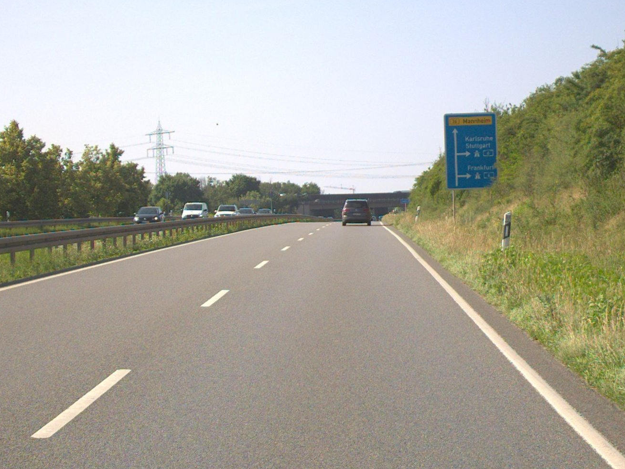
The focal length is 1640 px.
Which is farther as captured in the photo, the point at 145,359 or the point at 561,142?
the point at 561,142

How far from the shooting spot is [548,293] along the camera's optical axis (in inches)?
790

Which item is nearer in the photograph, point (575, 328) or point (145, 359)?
point (145, 359)

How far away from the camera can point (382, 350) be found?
52.6 feet

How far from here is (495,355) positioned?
15.8 meters

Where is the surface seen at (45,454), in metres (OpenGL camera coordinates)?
(-1.56, -1.27, -9.61)

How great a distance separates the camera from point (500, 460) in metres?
9.50

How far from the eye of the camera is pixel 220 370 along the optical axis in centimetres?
1418

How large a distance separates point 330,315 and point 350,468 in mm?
11143

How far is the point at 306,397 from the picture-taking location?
12304 mm

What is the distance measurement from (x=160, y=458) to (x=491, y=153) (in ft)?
228

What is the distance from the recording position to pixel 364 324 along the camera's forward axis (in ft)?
62.8

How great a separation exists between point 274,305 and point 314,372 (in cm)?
806

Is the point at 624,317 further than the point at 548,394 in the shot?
Yes

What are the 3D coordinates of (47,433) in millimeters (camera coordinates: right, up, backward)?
(-1674, -1245, -10397)

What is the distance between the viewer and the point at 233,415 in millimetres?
11361

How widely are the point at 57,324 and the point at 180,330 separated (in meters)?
1.72

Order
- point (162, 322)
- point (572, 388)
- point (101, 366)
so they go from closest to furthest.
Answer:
point (572, 388), point (101, 366), point (162, 322)

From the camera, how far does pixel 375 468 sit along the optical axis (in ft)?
30.3

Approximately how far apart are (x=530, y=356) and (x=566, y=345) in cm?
51

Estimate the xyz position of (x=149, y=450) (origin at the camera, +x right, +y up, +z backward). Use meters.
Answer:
(-0.96, -1.27, -9.74)

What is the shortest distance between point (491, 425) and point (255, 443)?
178 cm

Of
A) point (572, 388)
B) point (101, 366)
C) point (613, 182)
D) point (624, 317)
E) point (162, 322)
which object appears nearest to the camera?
point (572, 388)
